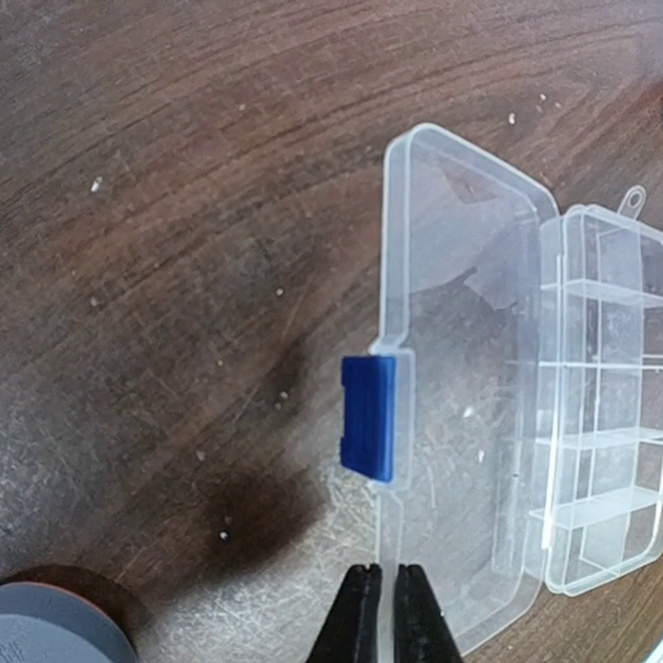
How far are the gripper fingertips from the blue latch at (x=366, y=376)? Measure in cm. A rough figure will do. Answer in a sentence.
From the fingertips, the distance to the blue latch at (x=366, y=376) comes to 5 cm.
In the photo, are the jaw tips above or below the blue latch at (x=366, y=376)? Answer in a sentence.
In the photo, the jaw tips are below the blue latch at (x=366, y=376).
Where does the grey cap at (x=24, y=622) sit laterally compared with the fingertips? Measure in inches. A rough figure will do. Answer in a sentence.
The arm's lateral step to align the jaws with the grey cap at (x=24, y=622) is 3 in to the left.
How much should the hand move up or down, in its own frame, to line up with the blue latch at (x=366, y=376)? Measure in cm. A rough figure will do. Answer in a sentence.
The up/down move of the end effector in its own frame that lines it up with the blue latch at (x=366, y=376) is 4 cm up.
